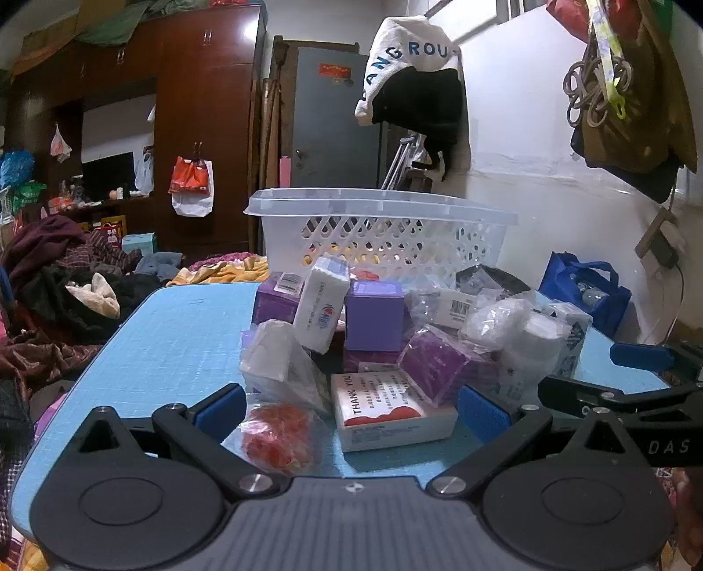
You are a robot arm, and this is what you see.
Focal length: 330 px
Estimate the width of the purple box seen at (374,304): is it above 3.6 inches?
nope

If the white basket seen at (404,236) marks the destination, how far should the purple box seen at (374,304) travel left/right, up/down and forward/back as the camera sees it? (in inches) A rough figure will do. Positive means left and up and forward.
-1, 3, 3

